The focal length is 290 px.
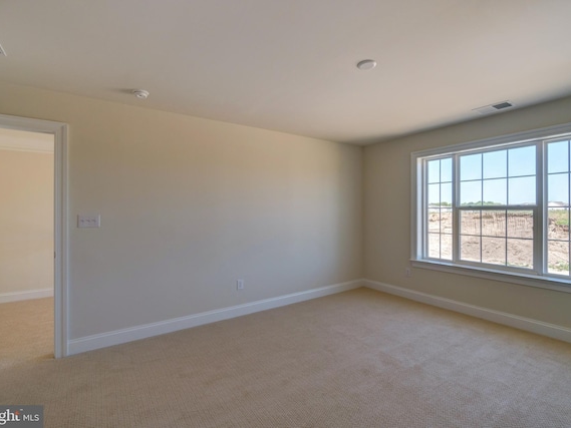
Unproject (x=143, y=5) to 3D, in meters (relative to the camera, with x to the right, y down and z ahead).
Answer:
(-0.79, -1.15, 1.63)

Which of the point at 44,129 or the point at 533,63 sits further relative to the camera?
the point at 44,129

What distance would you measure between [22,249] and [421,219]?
243 inches

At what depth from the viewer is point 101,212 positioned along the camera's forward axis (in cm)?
300

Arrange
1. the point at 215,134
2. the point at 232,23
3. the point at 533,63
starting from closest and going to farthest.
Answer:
the point at 232,23
the point at 533,63
the point at 215,134

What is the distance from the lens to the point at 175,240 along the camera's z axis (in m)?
3.38

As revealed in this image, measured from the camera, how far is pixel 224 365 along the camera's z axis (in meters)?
2.56

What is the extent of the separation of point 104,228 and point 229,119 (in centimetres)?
184

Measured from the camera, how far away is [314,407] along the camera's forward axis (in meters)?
1.99

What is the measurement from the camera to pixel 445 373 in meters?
2.36

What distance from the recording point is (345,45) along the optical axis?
6.50 ft

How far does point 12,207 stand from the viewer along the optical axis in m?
4.56

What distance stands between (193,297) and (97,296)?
0.95 m

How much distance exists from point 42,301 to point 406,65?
5.78 m

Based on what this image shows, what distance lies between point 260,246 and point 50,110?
8.63 feet

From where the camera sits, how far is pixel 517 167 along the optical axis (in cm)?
332

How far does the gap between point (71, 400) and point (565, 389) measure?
3631 mm

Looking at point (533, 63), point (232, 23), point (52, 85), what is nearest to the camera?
point (232, 23)

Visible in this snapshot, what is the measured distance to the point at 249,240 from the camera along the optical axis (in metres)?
3.91

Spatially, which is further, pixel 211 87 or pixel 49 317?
pixel 49 317

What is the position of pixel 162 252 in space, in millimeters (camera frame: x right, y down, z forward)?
(-1384, 430, 3304)

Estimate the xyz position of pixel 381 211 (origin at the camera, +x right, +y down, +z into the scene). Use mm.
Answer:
(1633, -33, 4817)

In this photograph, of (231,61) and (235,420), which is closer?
(235,420)
